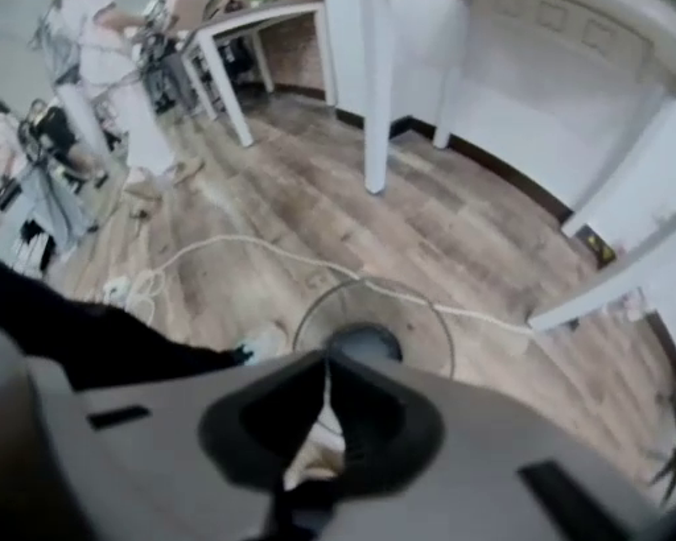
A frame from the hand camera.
### At what distance from the camera does pixel (314, 168) appear?
A. 1.309m
B. 0.588m
C. 0.877m
C

### Please report the distance between the lens and pixel (250, 108).
A. 1.480m
B. 2.967m
A

### From where this photo was taken, how far away is pixel (176, 191)?
A. 0.981m
B. 1.679m
A

### Tell me how far into the scene pixel (450, 206) sits, measured from the camera.
A. 1.102m
B. 0.697m
B

### Give me the direct distance from pixel (281, 99) to pixel (177, 209).
A. 0.925m
B. 1.475m
B

